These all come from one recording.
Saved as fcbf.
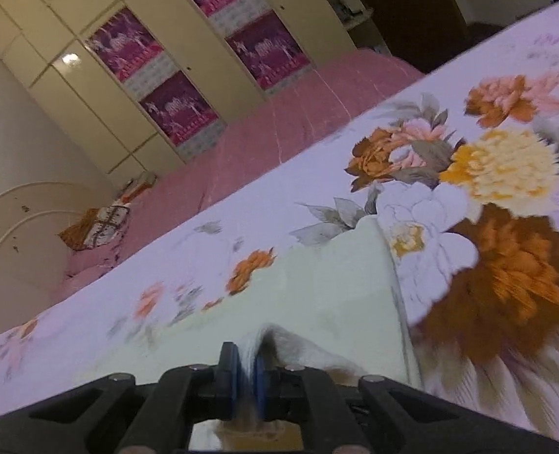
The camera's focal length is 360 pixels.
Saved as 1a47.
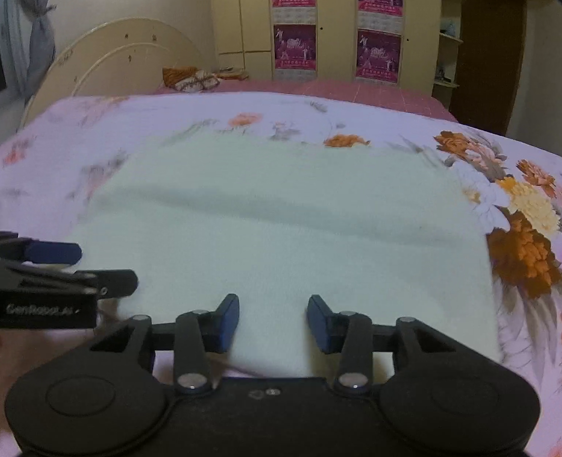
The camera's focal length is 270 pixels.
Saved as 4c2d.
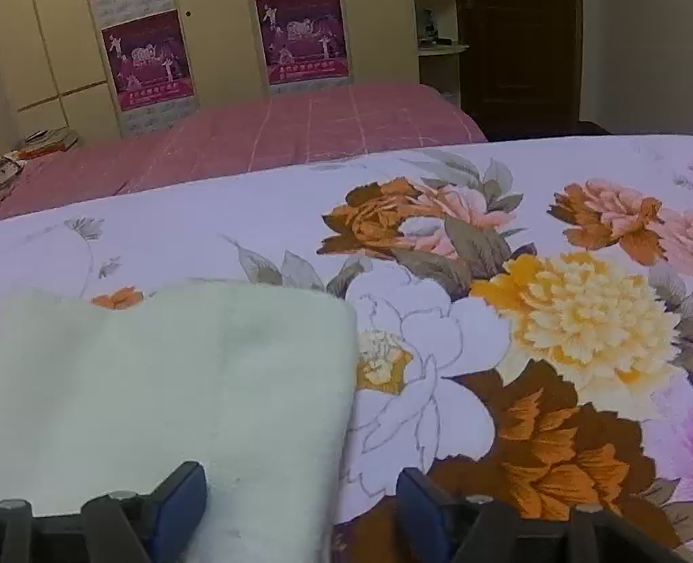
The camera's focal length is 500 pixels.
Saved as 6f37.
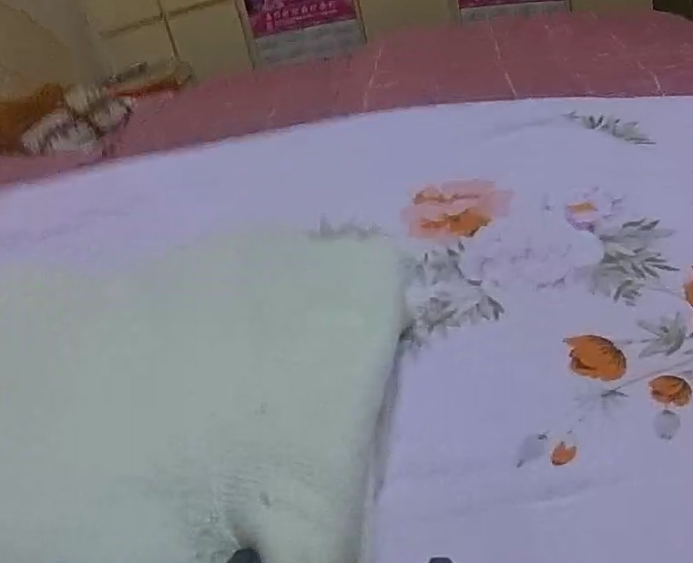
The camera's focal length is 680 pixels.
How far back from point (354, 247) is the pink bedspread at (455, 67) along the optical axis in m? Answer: Approximately 1.17 m.
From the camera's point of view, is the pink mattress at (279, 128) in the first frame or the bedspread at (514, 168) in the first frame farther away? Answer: Farther: the pink mattress
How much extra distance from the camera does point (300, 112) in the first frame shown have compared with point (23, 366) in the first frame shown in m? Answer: Close to 0.98 m.
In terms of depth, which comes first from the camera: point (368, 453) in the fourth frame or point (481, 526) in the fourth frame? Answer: Point (481, 526) in the fourth frame is the nearer one.
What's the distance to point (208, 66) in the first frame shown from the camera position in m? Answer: Approximately 2.27 m.
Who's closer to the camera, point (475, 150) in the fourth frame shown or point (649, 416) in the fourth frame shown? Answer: Point (649, 416) in the fourth frame shown is closer to the camera.
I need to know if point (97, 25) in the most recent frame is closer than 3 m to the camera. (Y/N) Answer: Y
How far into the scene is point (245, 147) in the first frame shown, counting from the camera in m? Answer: I'd say 1.55 m.
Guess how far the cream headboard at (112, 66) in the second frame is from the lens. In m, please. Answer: Depth: 1.14 m.
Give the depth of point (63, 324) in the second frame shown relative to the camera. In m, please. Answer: Estimated at 0.10 m.
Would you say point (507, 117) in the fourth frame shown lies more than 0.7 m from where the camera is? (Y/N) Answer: N
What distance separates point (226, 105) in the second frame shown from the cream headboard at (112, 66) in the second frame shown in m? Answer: Estimated: 1.30 m.
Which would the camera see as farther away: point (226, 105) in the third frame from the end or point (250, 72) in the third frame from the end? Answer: That's point (250, 72) in the third frame from the end.
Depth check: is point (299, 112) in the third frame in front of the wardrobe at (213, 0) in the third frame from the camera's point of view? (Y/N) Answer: Y
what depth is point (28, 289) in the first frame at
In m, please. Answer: Looks like 1.41 m.
